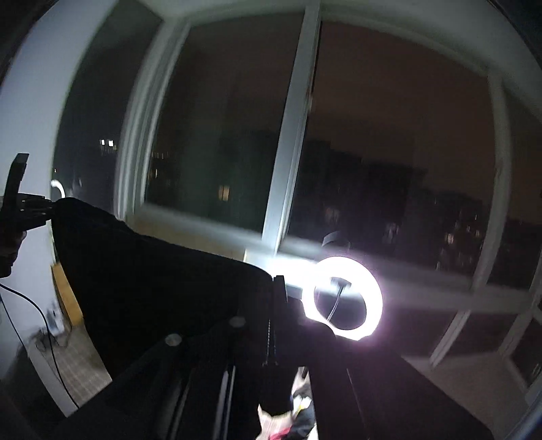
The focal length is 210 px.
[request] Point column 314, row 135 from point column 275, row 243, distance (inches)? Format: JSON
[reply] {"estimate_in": 15.0}
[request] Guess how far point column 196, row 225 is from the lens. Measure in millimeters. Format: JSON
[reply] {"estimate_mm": 729}
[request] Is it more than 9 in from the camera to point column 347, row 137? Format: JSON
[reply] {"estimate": true}
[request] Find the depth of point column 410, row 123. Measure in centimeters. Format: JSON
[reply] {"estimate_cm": 51.7}
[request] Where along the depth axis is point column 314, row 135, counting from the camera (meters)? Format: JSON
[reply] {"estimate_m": 0.618}
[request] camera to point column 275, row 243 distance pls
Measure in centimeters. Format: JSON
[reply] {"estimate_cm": 69.1}
